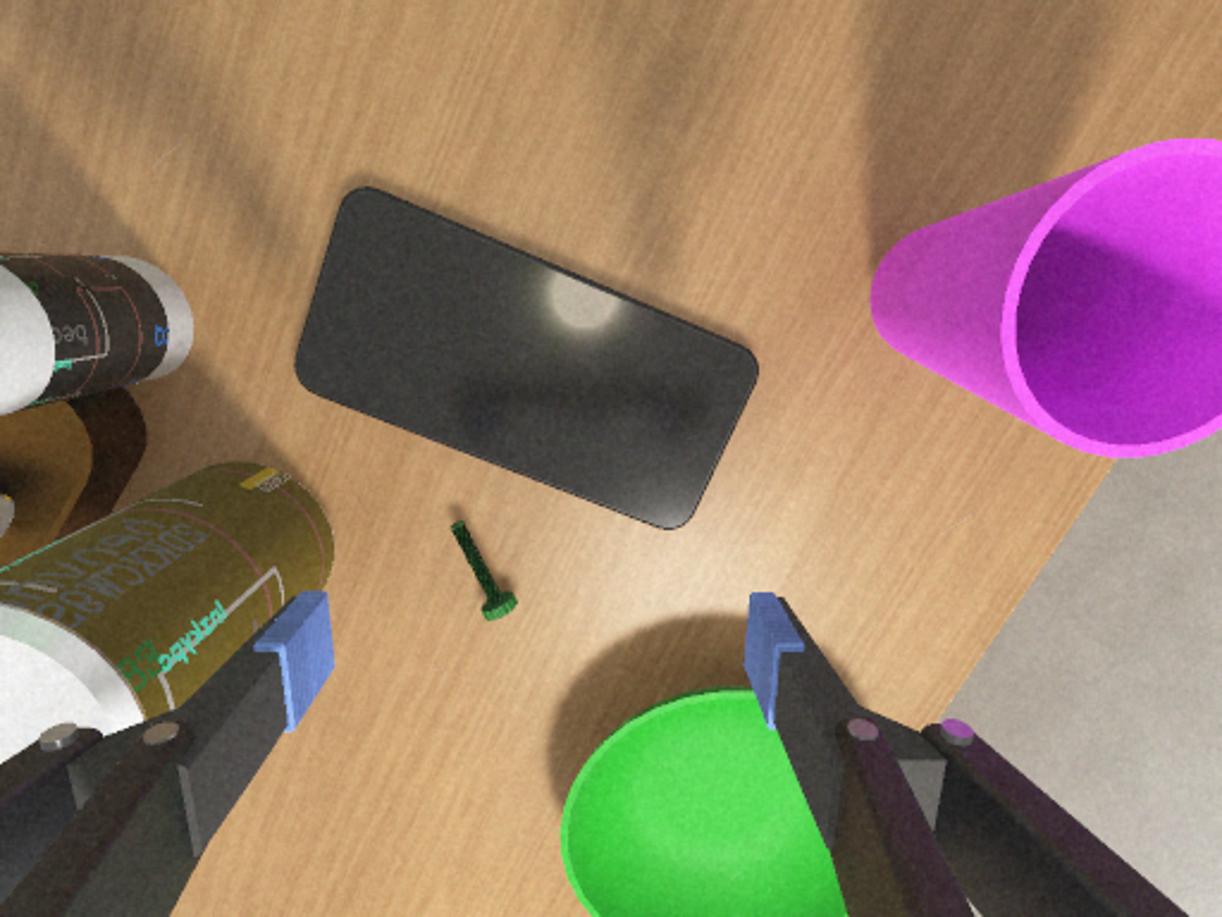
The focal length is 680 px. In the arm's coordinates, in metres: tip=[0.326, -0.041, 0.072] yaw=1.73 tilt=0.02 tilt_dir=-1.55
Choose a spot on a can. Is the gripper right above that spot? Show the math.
Can: at (153, 598)
Going straight down, the gripper lands at: (564, 488)
Error right in the image ≈ -0.100 m
Error up in the image ≈ -0.002 m
Image right, in the arm's axes = (cos(yaw), sin(yaw)) = (cos(1.73), sin(1.73)) = (-0.159, 0.987)
Image up, in the arm's axes = (-sin(yaw), cos(yaw)) = (-0.987, -0.159)
Move = error right · image right + error up · image up = -0.100 · (-0.159, 0.987) + (-0.002) · (-0.987, -0.159) = (0.018, -0.098) m
New position = tip + move = (0.326, -0.041) + (0.018, -0.098) = (0.344, -0.139) m
Length of the move = √(0.018² + (-0.098)²) = 0.100 m
Lined up (within 0.02 m)? 0.100 ≥ 0.02, so no
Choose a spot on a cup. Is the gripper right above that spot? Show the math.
Cup: at (1082, 302)
Going straight down, the gripper lands at: (564, 488)
Error right in the image ≈ 0.160 m
Error up in the image ≈ 0.074 m
Image right, in the arm's axes = (cos(yaw), sin(yaw)) = (cos(1.73), sin(1.73)) = (-0.159, 0.987)
Image up, in the arm's axes = (-sin(yaw), cos(yaw)) = (-0.987, -0.159)
Move = error right · image right + error up · image up = 0.160 · (-0.159, 0.987) + 0.074 · (-0.987, -0.159) = (-0.098, 0.146) m
New position = tip + move = (0.326, -0.041) + (-0.098, 0.146) = (0.228, 0.105) m
Length of the move = √((-0.098)² + 0.146²) = 0.176 m
Lined up (within 0.02 m)? 0.176 ≥ 0.02, so no
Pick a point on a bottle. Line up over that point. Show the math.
Bottle: at (84, 325)
Going straight down, the gripper lands at: (564, 488)
Error right in the image ≈ -0.136 m
Error up in the image ≈ 0.061 m
Image right, in the arm's axes = (cos(yaw), sin(yaw)) = (cos(1.73), sin(1.73)) = (-0.159, 0.987)
Image up, in the arm's axes = (-sin(yaw), cos(yaw)) = (-0.987, -0.159)
Move = error right · image right + error up · image up = -0.136 · (-0.159, 0.987) + 0.061 · (-0.987, -0.159) = (-0.039, -0.144) m
New position = tip + move = (0.326, -0.041) + (-0.039, -0.144) = (0.287, -0.185) m
Length of the move = √((-0.039)² + (-0.144)²) = 0.149 m
Already lined up (within 0.02 m)? 0.149 ≥ 0.02, so no
